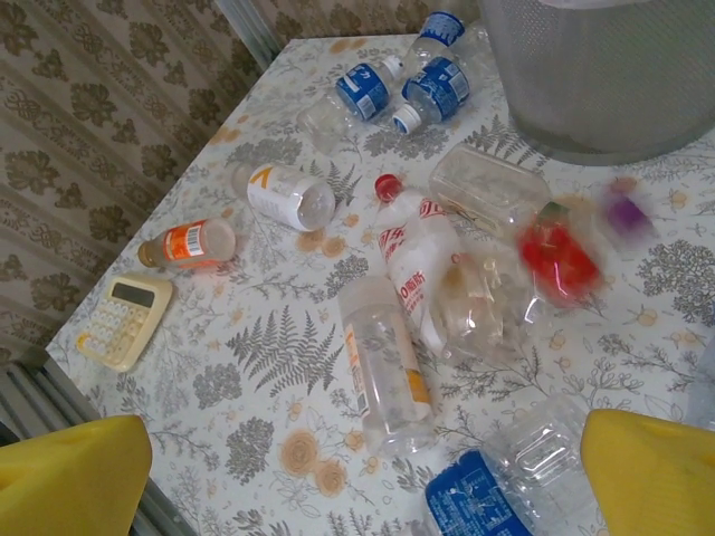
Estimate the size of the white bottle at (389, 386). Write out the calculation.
Actual size ≈ 15.7 cm
Opposite edges: (367, 277), (404, 454)
Apparent size = √((404 - 367)² + (454 - 277)²) = 181 px
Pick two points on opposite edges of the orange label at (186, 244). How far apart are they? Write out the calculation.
Actual size ≈ 4.4 cm
Opposite edges: (182, 225), (189, 257)
Apparent size = √((189 - 182)² + (257 - 225)²) = 33 px
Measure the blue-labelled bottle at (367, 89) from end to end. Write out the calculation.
Actual size ≈ 16.3 cm
Opposite edges: (309, 138), (402, 60)
Apparent size = √((402 - 309)² + (138 - 60)²) = 121 px
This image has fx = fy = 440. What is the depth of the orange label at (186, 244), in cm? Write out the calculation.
Depth = focal length × actual size / apparent size = 440 × 4.4 / 33 = 58.7 cm
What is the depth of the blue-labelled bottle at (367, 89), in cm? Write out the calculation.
Depth = focal length × actual size / apparent size = 440 × 16.3 / 121 = 59.3 cm
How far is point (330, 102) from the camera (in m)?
0.599
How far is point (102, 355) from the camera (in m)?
0.569
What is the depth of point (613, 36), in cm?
30.4
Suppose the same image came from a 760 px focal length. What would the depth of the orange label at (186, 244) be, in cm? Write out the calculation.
Depth = focal length × actual size / apparent size = 760 × 4.4 / 33 = 101.3 cm
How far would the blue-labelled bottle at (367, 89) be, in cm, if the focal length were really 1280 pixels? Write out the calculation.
Depth = focal length × actual size / apparent size = 1280 × 16.3 / 121 = 172.4 cm
